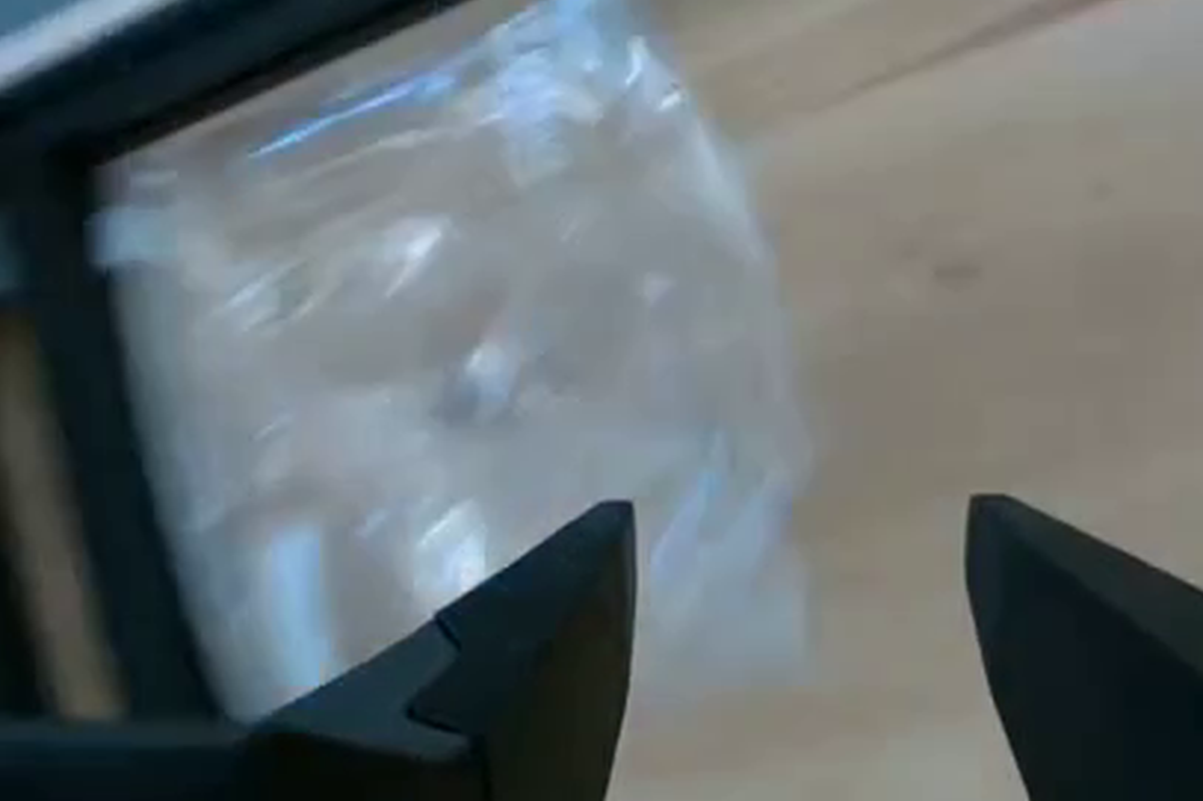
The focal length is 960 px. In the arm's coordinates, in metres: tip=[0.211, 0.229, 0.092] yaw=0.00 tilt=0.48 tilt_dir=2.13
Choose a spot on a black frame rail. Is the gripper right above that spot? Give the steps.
Black frame rail: at (113, 441)
Spot straight below the gripper: (877, 485)
Offset right in the image ≈ -0.200 m
Offset up in the image ≈ 0.008 m
Image right, in the arm's axes = (cos(yaw), sin(yaw)) = (cos(0.00), sin(0.00)) = (1.000, 0.000)
Image up, in the arm's axes = (-sin(yaw), cos(yaw)) = (0.000, 1.000)
Move = offset right × image right + offset up × image up = -0.200 × (1.000, 0.000) + 0.008 × (0.000, 1.000) = (-0.200, 0.008) m
Target = tip + move = (0.211, 0.229) + (-0.200, 0.008) = (0.011, 0.237) m
Distance to move = √((-0.200)² + 0.008²) = 0.200 m
Lined up (within 0.02 m)? 0.200 ≥ 0.02, so no
